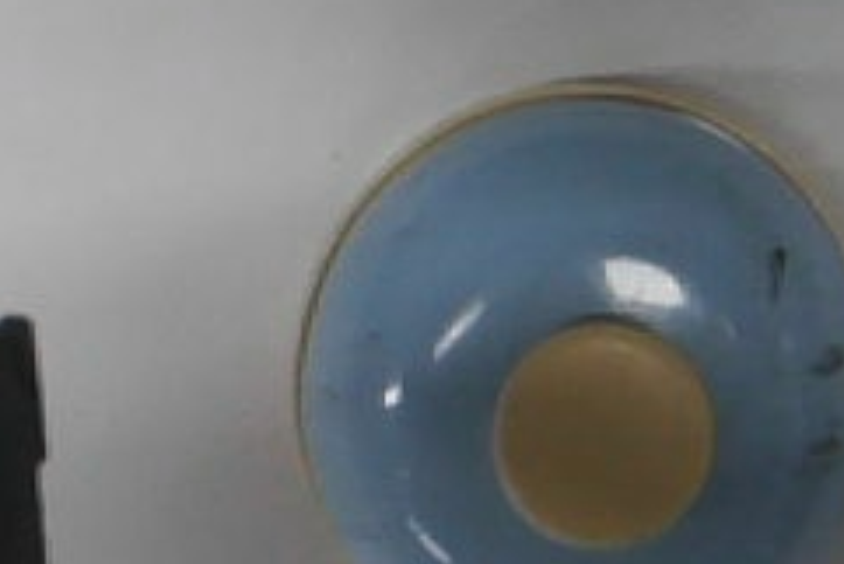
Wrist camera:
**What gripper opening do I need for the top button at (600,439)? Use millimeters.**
I'd put it at 20 mm.

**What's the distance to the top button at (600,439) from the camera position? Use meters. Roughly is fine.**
I'd estimate 0.15 m.

